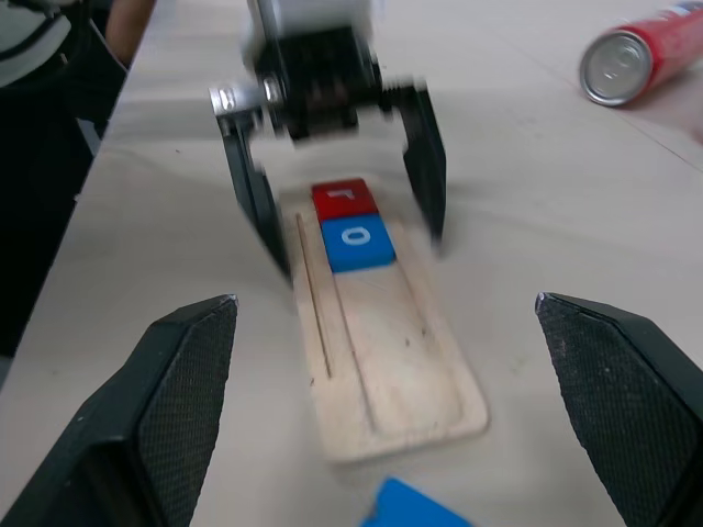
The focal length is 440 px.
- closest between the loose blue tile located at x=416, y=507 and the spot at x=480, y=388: loose blue tile located at x=416, y=507
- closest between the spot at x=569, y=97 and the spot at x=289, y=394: spot at x=289, y=394
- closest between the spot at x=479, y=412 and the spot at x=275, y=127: spot at x=479, y=412
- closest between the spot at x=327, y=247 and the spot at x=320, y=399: spot at x=320, y=399
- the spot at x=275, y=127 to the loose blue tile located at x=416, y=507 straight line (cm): 16.3
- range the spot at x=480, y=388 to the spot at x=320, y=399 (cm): 5.8
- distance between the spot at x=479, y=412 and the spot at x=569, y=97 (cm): 27.1
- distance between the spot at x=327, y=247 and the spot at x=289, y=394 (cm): 7.3
